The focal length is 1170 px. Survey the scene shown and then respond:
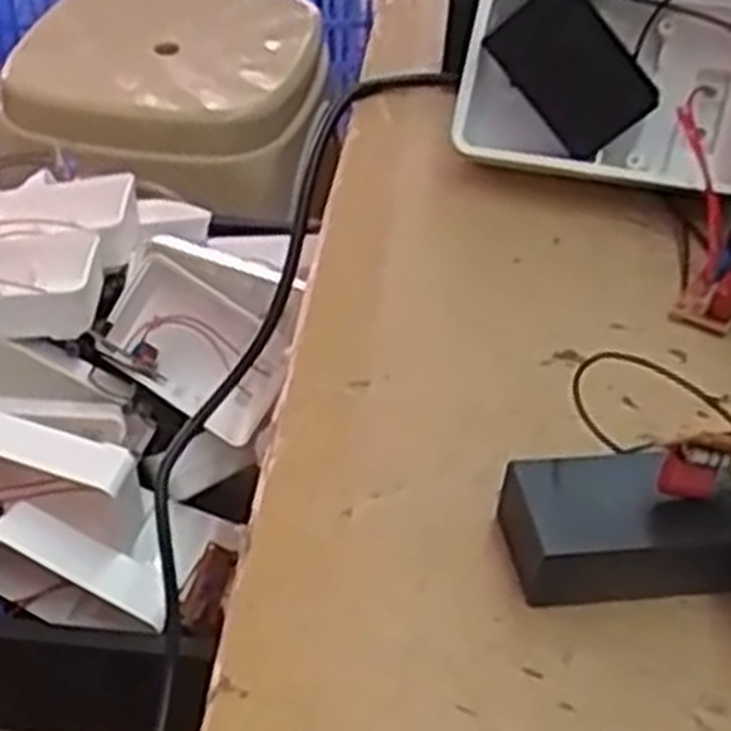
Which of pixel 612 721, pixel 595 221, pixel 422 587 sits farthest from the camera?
pixel 595 221

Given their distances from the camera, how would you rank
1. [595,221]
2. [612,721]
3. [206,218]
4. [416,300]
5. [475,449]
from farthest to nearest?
[206,218] > [595,221] > [416,300] > [475,449] > [612,721]

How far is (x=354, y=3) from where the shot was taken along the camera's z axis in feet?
5.24

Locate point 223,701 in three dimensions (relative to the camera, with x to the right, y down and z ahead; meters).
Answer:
(-0.029, 0.069, 0.232)

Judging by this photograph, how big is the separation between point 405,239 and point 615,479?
12.6 cm

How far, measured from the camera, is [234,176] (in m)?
1.05

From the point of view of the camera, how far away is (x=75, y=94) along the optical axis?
3.450ft

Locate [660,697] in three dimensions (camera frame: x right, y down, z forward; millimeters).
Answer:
(60, 68, 239)

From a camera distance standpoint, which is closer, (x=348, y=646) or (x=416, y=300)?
(x=348, y=646)

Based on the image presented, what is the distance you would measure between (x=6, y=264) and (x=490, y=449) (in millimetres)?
355

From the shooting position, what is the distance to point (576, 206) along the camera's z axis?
0.38 meters

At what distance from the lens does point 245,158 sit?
41.70 inches

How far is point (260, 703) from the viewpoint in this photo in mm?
231

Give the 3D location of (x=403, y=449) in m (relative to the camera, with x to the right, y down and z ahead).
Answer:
(0.009, 0.021, 0.290)

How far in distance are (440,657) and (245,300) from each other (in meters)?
0.34

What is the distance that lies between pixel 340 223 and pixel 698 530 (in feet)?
0.53

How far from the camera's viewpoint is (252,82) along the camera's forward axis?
1.09 metres

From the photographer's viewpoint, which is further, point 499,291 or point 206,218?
point 206,218

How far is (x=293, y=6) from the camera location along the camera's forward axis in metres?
1.21

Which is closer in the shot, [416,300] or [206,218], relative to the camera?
[416,300]

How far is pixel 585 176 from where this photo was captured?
1.238 ft

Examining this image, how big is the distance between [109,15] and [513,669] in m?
1.07

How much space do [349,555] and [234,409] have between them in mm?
313
